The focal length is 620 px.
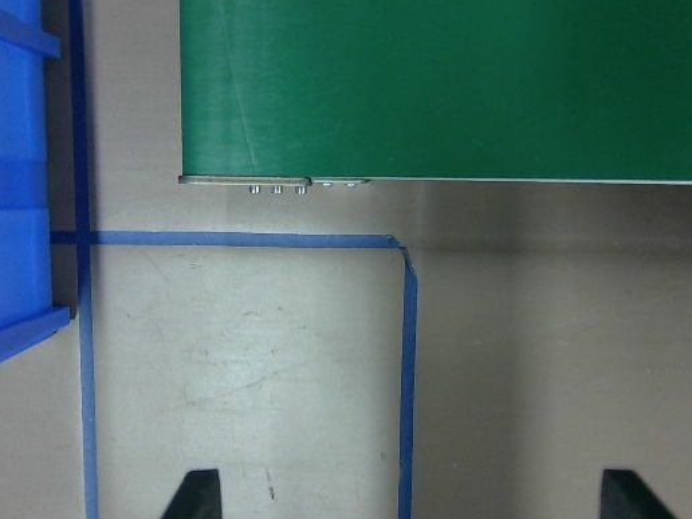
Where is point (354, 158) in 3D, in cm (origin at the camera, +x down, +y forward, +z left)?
(-6.1, 37.6, -0.5)

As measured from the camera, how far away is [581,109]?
0.37 m

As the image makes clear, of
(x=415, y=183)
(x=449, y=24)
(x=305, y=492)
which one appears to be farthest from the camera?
(x=305, y=492)

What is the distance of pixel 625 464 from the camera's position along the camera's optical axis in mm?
465

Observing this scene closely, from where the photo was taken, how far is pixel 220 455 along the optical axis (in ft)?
1.56

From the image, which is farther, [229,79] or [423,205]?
[423,205]

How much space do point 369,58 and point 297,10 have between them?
5.1cm

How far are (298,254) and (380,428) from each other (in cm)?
14.5

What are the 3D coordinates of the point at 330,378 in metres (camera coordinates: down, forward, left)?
(0.089, 0.465, 0.011)

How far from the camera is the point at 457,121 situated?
37.2 cm

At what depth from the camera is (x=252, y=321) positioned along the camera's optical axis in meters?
0.46

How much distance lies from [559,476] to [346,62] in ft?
1.12

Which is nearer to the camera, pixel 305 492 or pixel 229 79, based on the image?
pixel 229 79

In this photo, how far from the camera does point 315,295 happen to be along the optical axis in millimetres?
458

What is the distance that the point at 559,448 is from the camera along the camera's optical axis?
18.31 inches

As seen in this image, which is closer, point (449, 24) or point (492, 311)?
point (449, 24)

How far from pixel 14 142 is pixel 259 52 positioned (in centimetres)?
17.2

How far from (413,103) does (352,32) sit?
0.06 m

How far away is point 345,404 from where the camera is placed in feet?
1.53

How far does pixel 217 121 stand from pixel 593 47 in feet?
0.75

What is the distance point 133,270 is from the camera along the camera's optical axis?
0.46 metres

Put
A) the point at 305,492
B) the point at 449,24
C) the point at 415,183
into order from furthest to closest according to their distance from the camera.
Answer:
the point at 305,492 > the point at 415,183 > the point at 449,24

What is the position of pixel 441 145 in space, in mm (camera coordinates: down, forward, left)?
(-69, 373, -58)
